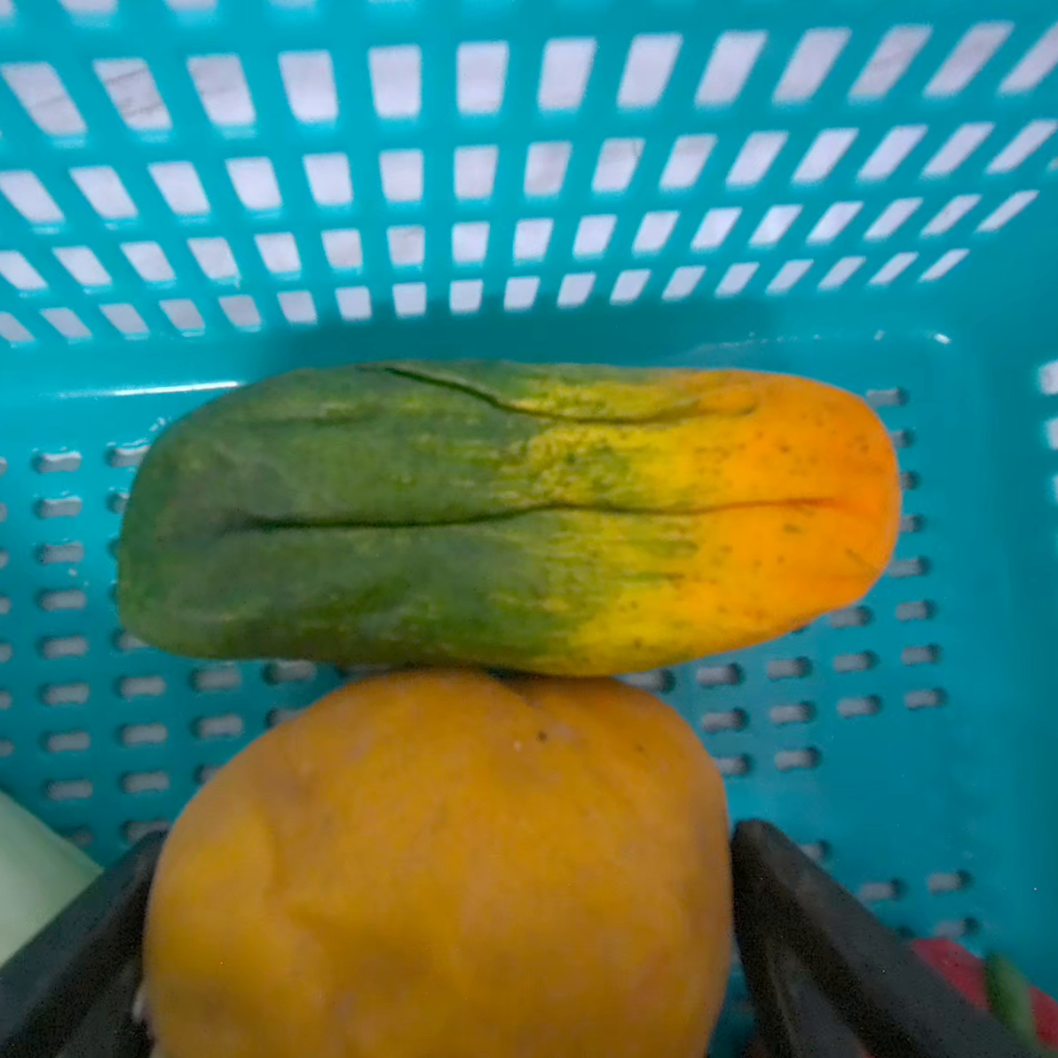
Input: How far off is the yellow-orange fruit located at [440, 921] from whoever took this picture? In metres, please. Answer in a sentence.
Output: It's about 0.062 metres away.
Input: What is the depth value of the teal basket located at [440, 185]? In metres, please. Tell me briefly.
Output: 0.086 metres.
Input: What is the depth value of the green-to-orange papaya located at [495, 516]? In metres, please. Tell me briefly.
Output: 0.086 metres from the camera.
Input: What size is the green-to-orange papaya located at [495, 516] along its longest edge? In metres, please. Answer in a sentence.
Output: I make the green-to-orange papaya located at [495, 516] about 0.122 metres.
